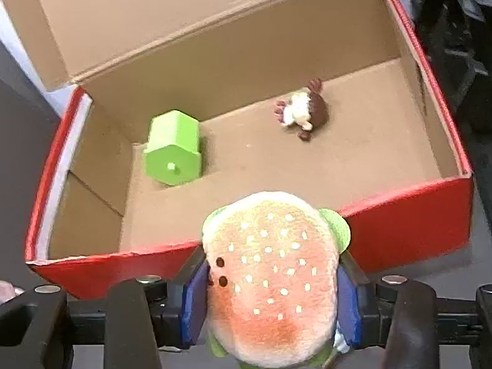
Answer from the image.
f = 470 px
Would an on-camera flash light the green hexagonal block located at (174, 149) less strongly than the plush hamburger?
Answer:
yes
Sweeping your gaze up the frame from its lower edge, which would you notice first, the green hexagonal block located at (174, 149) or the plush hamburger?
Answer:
the plush hamburger
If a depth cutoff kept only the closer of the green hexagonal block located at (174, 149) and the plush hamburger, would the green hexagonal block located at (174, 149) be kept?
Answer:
no
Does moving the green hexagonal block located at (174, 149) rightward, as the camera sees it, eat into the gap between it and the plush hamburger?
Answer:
yes
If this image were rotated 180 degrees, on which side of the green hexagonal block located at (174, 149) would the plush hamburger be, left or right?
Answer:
left
